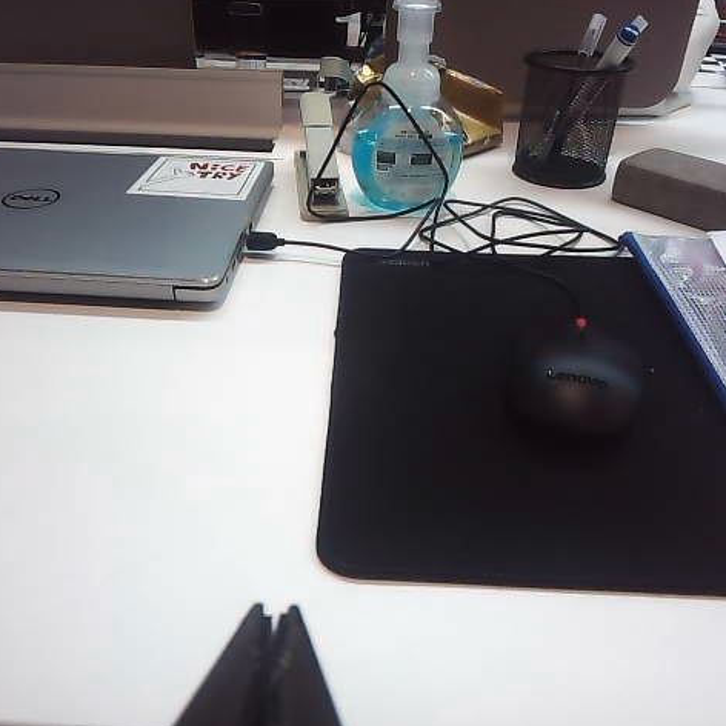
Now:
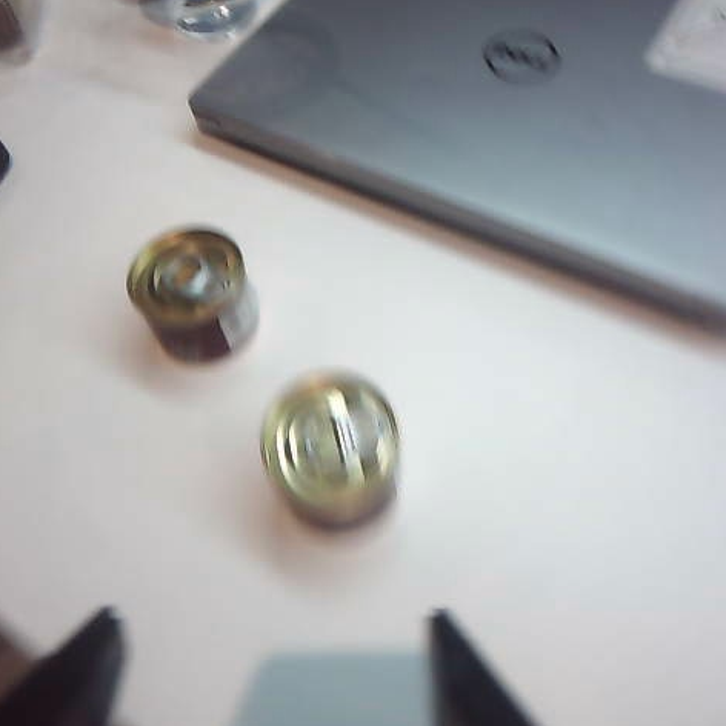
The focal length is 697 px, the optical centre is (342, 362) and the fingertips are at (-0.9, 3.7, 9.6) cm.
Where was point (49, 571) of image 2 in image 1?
out of view
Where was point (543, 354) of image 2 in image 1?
[65, 345]
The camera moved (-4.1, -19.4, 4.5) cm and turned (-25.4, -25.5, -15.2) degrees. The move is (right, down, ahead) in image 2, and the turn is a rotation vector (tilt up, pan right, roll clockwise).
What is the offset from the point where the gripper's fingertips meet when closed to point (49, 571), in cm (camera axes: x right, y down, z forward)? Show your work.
Same point in image 1: out of view, so can't triangulate
Estimated depth ≈ 29.0 cm
Right of the camera = (x - centre x) * depth / focal length = (49 - 342) * 29.0 / 697 = -12.2 cm
Down from the camera = (y - centre y) * depth / focal length = (571 - 362) * 29.0 / 697 = 8.7 cm
Offset = (right, down, depth) - fingertips = (-12.2, 8.7, 29.0) - (-0.9, 3.7, 9.6) = (-11.3, 5.0, 19.4) cm
Is that point where the fingertips would close? no
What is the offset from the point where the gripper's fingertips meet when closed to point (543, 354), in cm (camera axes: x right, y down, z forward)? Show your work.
Same point in image 1: (65, 345)
Lens distortion: small
Without the rotation = (65, 345) rotated by (25.4, 25.5, 15.2) degrees = (435, -16)
Shift in y = -16 - 354 = -370 px
Pixels from centre = -16 - 362 = -378 px
Depth = (focal length * move down - pixels from centre * move ahead) / shift = (697 * (-19.4) - (-378) * 4.5) / (-370) = (-13521.8 - (-1701)) / (-370) = -11820.8 / (-370) = 31.9 cm
Right of the camera = (x - centre x) * depth / focal length = (543 - 342) * 31.9 / 697 = 9.2 cm
Down from the camera = (y - centre y) * depth / focal length = (354 - 362) * 31.9 / 697 = -0.4 cm
Offset = (right, down, depth) - fingertips = (9.2, -0.4, 31.9) - (-0.9, 3.7, 9.6) = (10.1, -4.1, 22.3) cm
Is that point where the fingertips would close? no
